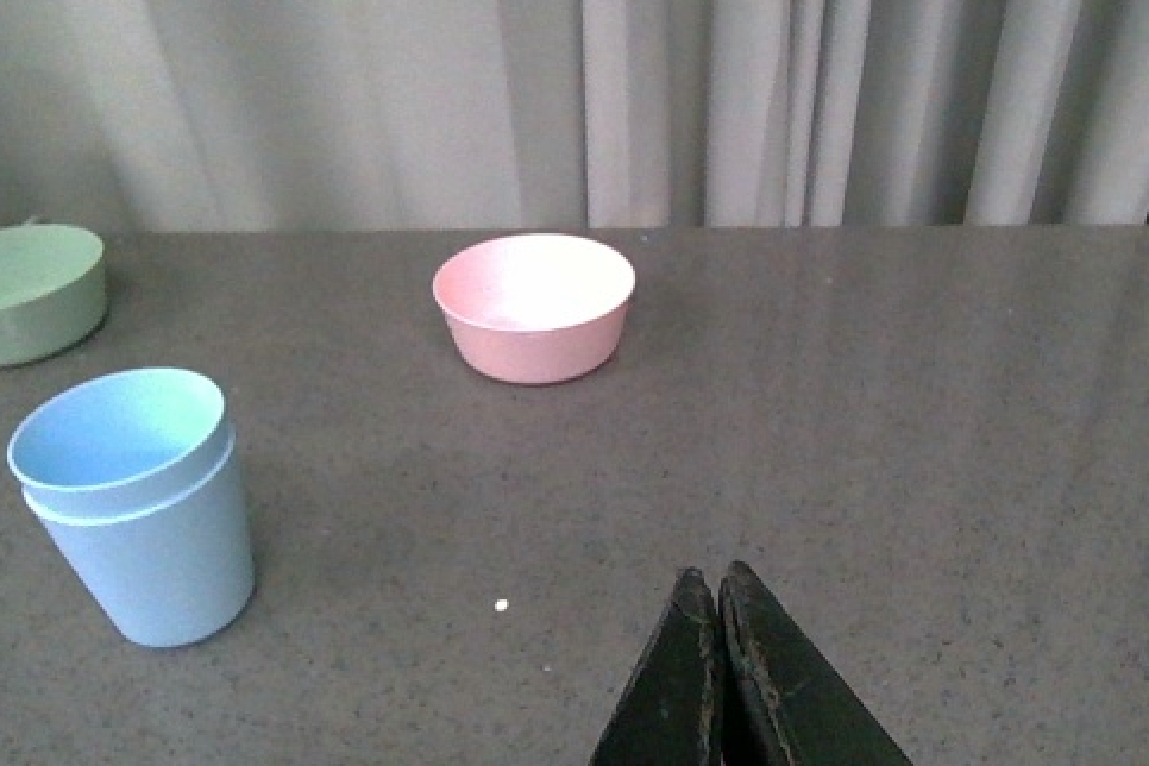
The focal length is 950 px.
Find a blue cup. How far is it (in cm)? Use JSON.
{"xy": [146, 495], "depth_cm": 34.6}
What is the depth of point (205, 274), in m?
0.669
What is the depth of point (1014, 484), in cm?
48.2
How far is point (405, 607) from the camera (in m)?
0.410
